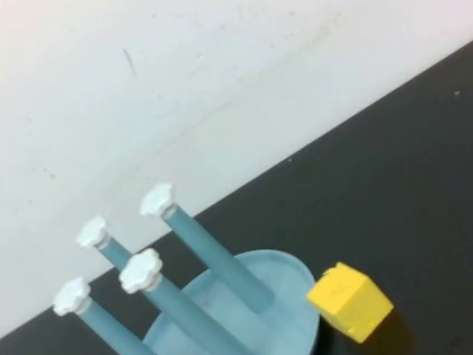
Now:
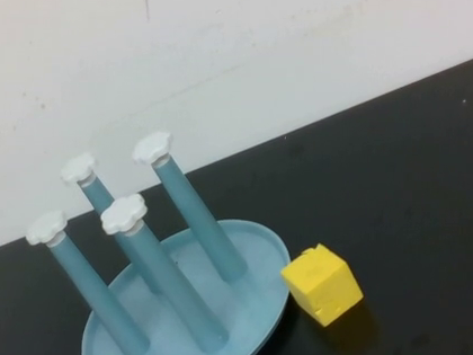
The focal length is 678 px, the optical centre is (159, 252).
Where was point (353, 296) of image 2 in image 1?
[382, 309]
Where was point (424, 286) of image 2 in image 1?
[450, 285]
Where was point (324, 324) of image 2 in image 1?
[360, 340]
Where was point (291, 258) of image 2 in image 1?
[315, 280]
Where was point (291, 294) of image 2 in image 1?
[321, 316]
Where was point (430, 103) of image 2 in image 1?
[423, 101]
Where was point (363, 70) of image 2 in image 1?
[350, 82]
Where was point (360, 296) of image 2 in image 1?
[390, 307]
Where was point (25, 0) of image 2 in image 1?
[15, 82]
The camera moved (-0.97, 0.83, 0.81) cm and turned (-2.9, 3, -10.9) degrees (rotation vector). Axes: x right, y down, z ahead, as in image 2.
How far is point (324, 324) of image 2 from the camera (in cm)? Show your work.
In image 1: (360, 340)
Lens distortion: small
Without the rotation = (360, 340) rotated by (2.9, -3, 10.9) degrees = (304, 337)
Parallax in x = 304 - 324 = -20 px
Pixels from centre = 304 - 159 = 145 px
Depth = (focal length × move right - pixels from centre × move ahead) / parallax = (678 × (-0.97) - 145 × 0.81) / (-20) = (-657.66 - 117.45) / (-20) = -775.11 / (-20) = 38.8 cm
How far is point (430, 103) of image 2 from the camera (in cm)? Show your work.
In image 1: (423, 101)
Lens distortion: small
Without the rotation = (423, 101) rotated by (2.9, -3, 10.9) degrees = (412, 117)
Parallax in x = 412 - 430 = -18 px
Pixels from centre = 412 - 159 = 253 px
Depth = (focal length × move right - pixels from centre × move ahead) / parallax = (678 × (-0.97) - 253 × 0.81) / (-18) = (-657.66 - 204.93) / (-18) = -862.59 / (-18) = 47.9 cm
